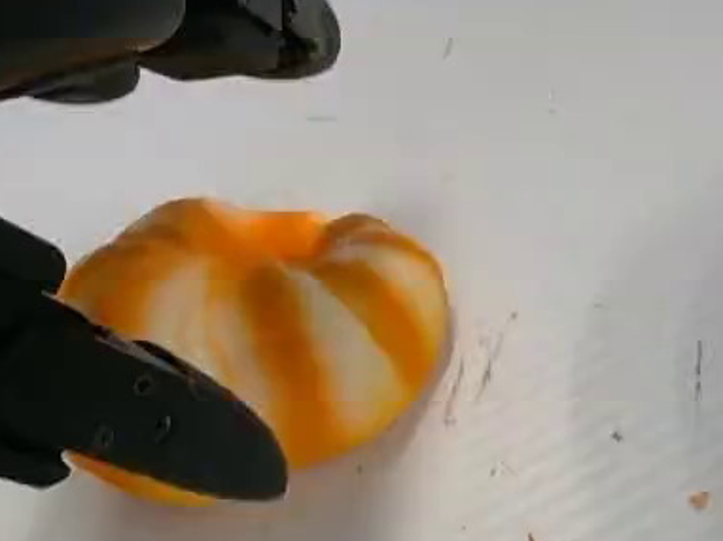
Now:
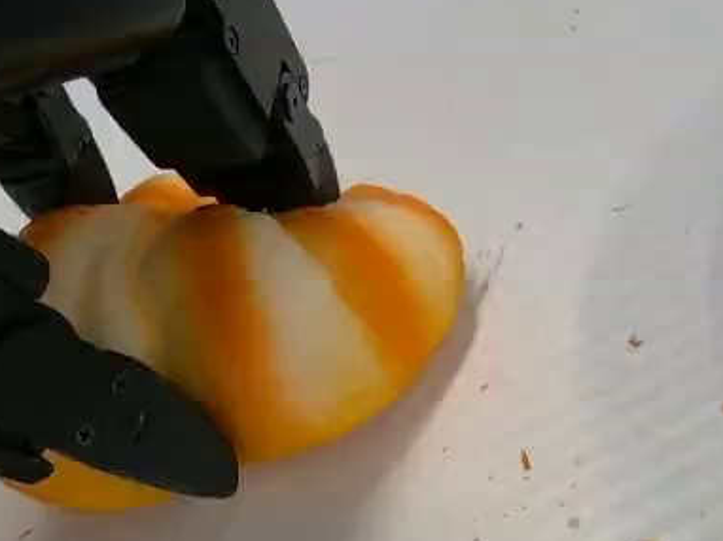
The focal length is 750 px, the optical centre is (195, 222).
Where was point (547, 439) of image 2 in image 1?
[546, 523]
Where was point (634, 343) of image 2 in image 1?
[617, 437]
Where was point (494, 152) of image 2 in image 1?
[487, 236]
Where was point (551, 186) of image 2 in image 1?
[539, 276]
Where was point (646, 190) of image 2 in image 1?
[621, 287]
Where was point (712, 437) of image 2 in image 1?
[681, 527]
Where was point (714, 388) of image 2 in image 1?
[681, 483]
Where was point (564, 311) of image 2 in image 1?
[557, 402]
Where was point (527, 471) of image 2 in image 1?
out of view
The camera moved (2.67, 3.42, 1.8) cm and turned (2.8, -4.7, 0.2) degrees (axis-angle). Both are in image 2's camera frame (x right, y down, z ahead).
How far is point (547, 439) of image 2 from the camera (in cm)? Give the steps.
In image 1: (546, 523)
Lens distortion: small
With the camera's turn undone = (546, 523) rotated by (-2.8, 4.7, -0.2) degrees = (634, 580)
Parallax in y = 580 − 439 = 141 px
Pixels from centre = 580 − 222 = 358 px
Depth = (focal length × move down − pixels from centre × move ahead) / parallax = (750 × 3.42 − 358 × 1.8) / 141 = (2565 − 644.4) / 141 = 1920.6 / 141 = 13.6 cm
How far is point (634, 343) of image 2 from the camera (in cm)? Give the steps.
In image 1: (617, 437)
Lens distortion: small
With the camera's turn undone = (617, 437) rotated by (-2.8, 4.7, -0.2) degrees = (711, 488)
Parallax in y = 488 − 343 = 145 px
Pixels from centre = 488 − 222 = 266 px
Depth = (focal length × move down − pixels from centre × move ahead) / parallax = (750 × 3.42 − 266 × 1.8) / 145 = (2565 − 478.8) / 145 = 2086.2 / 145 = 14.4 cm
